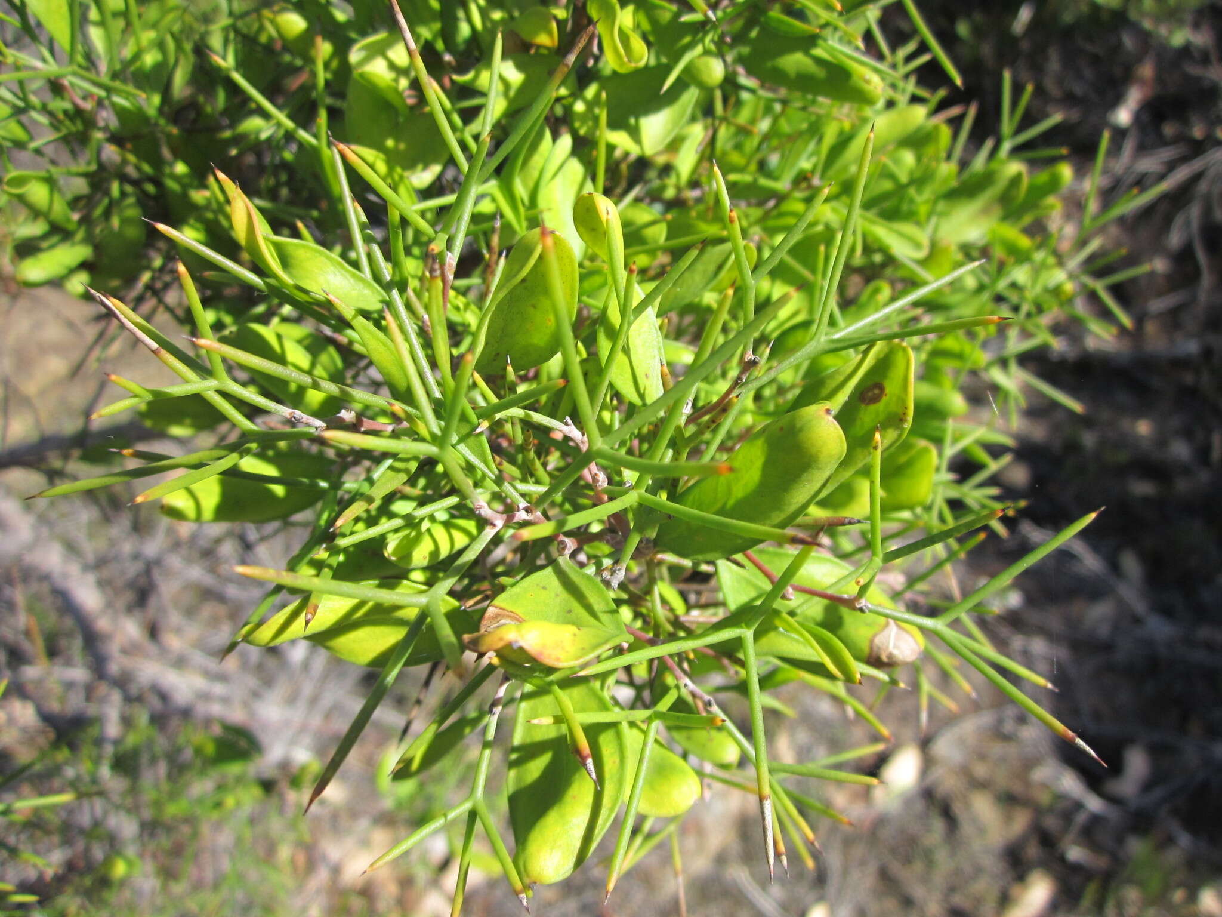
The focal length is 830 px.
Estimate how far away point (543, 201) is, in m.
0.121
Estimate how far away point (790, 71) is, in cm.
12.5
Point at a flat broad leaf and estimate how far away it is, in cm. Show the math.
Location: (562, 784)
Edge pixels: (545, 884), (574, 681)
Size in the image = √((574 − 545)² + (884 − 681)²) = 205 px
Physical size ≈ 2.5 cm
Depth = focal length × physical size ÷ size in the image = 830 × 2.5 ÷ 205 = 10.1 cm
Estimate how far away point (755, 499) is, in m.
0.092
